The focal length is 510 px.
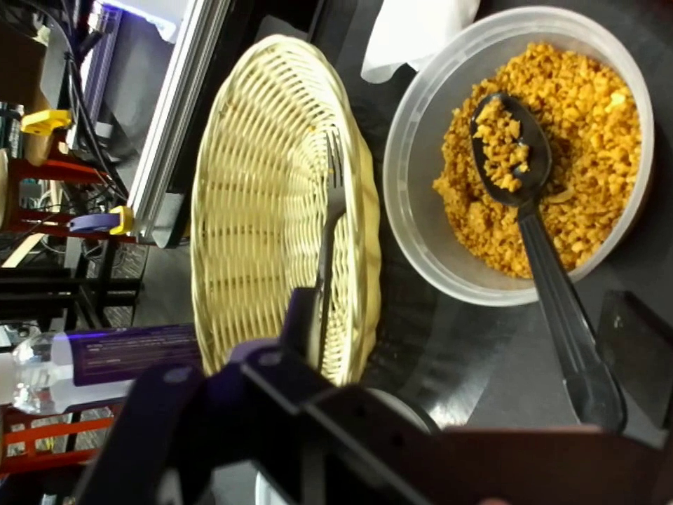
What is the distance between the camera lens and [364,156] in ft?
0.881

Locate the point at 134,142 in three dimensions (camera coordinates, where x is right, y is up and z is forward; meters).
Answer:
(-0.232, 0.128, 0.611)

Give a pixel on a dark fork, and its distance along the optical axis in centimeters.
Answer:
[332,211], 31.5 centimeters

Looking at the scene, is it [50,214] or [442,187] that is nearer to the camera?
[442,187]

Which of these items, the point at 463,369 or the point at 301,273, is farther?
the point at 301,273

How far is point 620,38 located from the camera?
0.210m

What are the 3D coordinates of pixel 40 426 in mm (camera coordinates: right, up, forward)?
(-1196, -704, 2164)

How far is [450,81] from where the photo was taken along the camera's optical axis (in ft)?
0.791

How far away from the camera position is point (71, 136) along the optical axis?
2.301 ft

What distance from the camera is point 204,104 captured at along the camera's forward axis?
51.0cm

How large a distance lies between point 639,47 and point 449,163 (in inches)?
3.76

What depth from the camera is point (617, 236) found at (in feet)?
0.564

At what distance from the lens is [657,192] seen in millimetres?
198

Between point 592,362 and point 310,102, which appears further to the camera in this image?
point 310,102

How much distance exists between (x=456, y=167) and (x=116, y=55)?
543 mm

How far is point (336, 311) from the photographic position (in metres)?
0.327

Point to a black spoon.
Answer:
(559, 302)

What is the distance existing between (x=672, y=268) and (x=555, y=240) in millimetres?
44

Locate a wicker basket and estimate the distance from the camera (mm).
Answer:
[247,211], 365 mm

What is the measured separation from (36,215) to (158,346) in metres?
1.732
